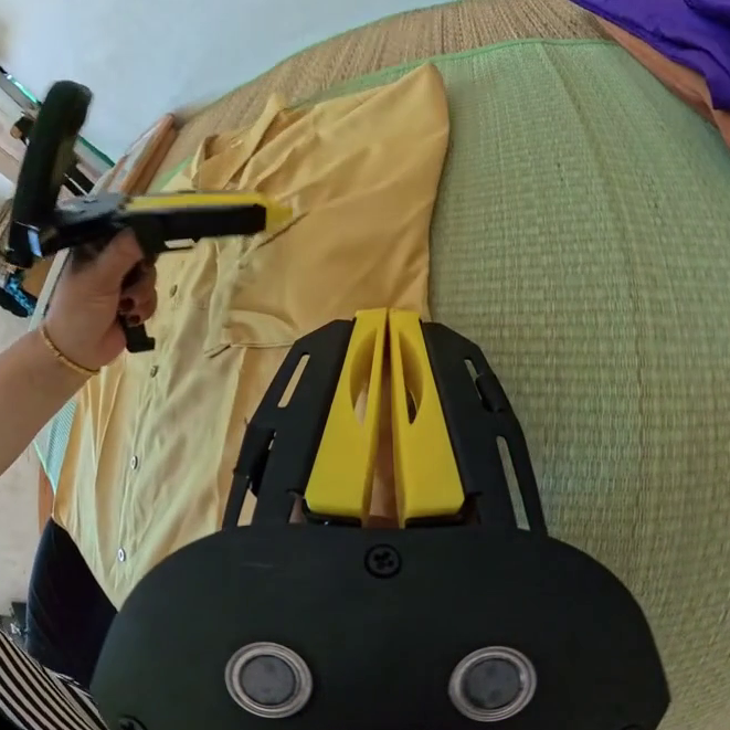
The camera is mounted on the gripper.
Report the depth value at the point at (173, 416).
1. 0.878 meters
2. 0.593 meters
3. 0.400 meters
4. 0.270 meters
=> 4.
Please compare the point at (495, 279) and the point at (639, 434) and say which is nearer to the camera.
1. the point at (639, 434)
2. the point at (495, 279)
=> 1.
The point at (175, 279) is further than the point at (623, 370) by how much?
1. 0.117 meters
2. 0.401 meters
3. 0.741 meters
4. 0.217 meters
=> 4.
How far into the scene is the point at (529, 97), counting from the camera?
1. 0.125 meters
2. 0.059 meters
3. 0.086 meters
4. 0.181 meters
=> 4.
Please report the distance between the lens and the point at (464, 183).
1. 0.087 meters
2. 0.058 meters
3. 0.193 meters
4. 0.129 meters
=> 3.
How far is it from the point at (639, 434) over to the point at (495, 279)?
1. 0.027 meters
2. 0.118 meters
3. 0.056 meters
4. 0.013 meters
=> 2.
How far would I have to move to get from the point at (529, 97) to the point at (623, 370) in a straight line?
1. 0.244 meters
2. 0.463 meters
=> 1.
In three-dimensional space, how far apart are the point at (173, 416) and the point at (464, 183)?
1. 0.325 meters
2. 0.167 meters
=> 1.
